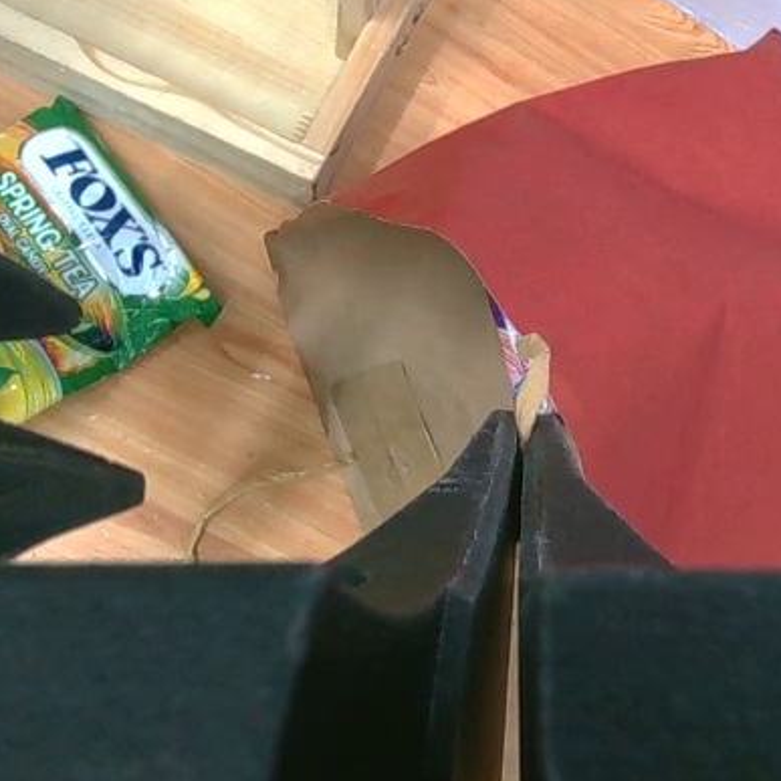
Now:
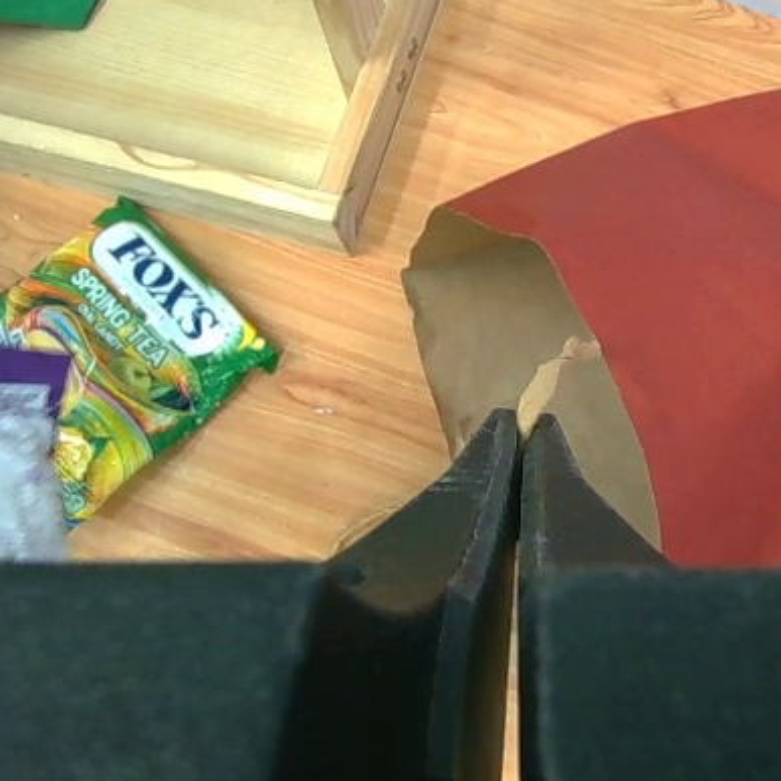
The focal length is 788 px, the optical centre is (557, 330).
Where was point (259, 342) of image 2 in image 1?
[203, 292]
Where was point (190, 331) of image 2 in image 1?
[128, 268]
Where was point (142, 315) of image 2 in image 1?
[75, 240]
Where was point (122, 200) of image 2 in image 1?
[61, 101]
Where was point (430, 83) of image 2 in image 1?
[424, 51]
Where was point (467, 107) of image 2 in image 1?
[458, 85]
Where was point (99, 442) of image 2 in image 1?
[2, 374]
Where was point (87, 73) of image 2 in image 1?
out of view
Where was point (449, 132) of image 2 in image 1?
[436, 107]
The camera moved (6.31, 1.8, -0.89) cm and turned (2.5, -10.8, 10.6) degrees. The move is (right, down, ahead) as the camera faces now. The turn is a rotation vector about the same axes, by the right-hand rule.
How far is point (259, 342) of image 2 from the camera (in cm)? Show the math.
Same point in image 1: (203, 292)
Lens distortion: small
With the camera's turn undone = (203, 292) rotated by (-2.5, 10.8, -10.6) degrees = (371, 376)
Parallax in x = 371 - 259 = 112 px
Pixels from centre = 371 - 557 = -186 px
Depth = (focal length * move right - pixels from centre * move ahead) / parallax = (788 * 6.31 - (-186) * (-0.89)) / 112 = (4972.28 - 165.54) / 112 = 4806.74 / 112 = 42.9 cm
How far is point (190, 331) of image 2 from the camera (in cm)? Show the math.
Same point in image 1: (128, 268)
Lens distortion: small
With the camera's turn undone = (128, 268) rotated by (-2.5, 10.8, -10.6) degrees = (303, 366)
Parallax in x = 303 - 190 = 113 px
Pixels from centre = 303 - 557 = -254 px
Depth = (focal length * move right - pixels from centre * move ahead) / parallax = (788 * 6.31 - (-254) * (-0.89)) / 113 = (4972.28 - 226.06) / 113 = 4746.22 / 113 = 42.0 cm
